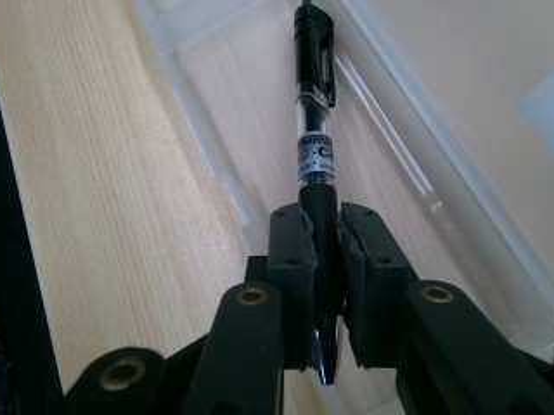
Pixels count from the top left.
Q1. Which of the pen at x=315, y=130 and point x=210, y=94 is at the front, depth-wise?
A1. The pen at x=315, y=130 is closest.

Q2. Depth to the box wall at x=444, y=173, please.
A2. It's roughly 13.8 cm from the lens.

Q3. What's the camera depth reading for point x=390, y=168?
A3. 14.2 cm from the camera.

